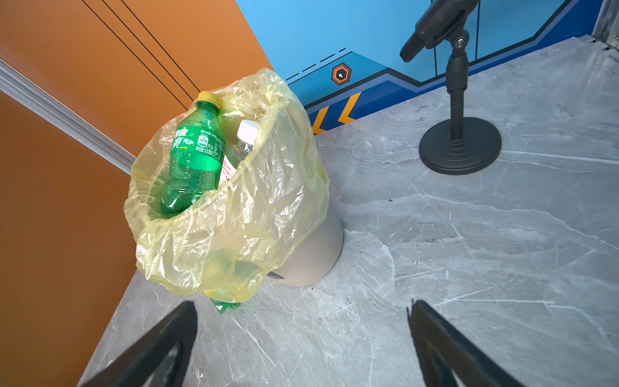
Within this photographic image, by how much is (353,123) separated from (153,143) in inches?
16.93

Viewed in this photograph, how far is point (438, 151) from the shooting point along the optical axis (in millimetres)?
372

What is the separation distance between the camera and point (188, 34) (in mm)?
462

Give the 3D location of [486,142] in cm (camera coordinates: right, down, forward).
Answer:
(29.2, -6.7, 34.2)

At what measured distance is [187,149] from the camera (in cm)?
25.7

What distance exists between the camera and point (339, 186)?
0.456 meters

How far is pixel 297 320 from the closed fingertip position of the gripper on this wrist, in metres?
0.290

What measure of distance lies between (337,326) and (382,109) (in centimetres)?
44.7

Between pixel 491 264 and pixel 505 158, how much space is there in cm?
16.3

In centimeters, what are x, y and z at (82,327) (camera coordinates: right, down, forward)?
(-58.4, 35.0, 57.9)

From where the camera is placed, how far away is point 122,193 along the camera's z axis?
0.733 m

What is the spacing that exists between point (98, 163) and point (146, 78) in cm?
35.1

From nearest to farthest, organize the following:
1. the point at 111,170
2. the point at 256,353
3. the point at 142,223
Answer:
the point at 142,223 → the point at 256,353 → the point at 111,170

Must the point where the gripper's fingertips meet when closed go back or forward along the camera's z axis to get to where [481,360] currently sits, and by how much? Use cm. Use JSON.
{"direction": "back", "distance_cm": 3.3}

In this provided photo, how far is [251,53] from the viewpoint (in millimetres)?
480

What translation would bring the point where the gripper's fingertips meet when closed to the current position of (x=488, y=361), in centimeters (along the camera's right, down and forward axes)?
(5.4, -0.5, -3.3)

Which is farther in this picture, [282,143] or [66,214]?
[66,214]

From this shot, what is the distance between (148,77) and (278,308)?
587 millimetres

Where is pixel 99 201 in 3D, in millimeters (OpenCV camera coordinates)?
(-625, 42, 673)

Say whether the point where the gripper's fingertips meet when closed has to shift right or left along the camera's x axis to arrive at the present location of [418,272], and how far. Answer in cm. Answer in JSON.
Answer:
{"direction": "right", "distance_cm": 16.4}

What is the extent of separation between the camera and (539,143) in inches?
12.54

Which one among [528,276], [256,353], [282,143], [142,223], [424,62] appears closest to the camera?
[282,143]

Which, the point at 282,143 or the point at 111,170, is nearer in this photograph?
the point at 282,143

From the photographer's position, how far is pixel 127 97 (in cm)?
58.8

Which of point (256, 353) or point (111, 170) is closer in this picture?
point (256, 353)

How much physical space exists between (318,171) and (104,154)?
806 mm

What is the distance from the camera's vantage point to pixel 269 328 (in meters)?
0.359
